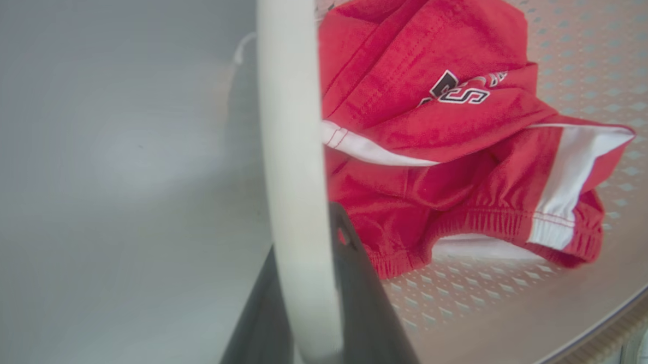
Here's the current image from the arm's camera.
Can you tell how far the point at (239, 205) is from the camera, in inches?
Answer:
The point at (239, 205) sits about 8.9 in away.
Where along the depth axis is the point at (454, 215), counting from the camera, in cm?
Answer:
That's 16.8 cm.
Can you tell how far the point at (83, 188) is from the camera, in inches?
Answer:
Somewhere near 7.6 in.
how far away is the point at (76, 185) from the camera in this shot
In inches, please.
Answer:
Close to 7.6 in.
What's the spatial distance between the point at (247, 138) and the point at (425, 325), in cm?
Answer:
They're about 18.4 cm apart.
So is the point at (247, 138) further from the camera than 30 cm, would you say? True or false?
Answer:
false
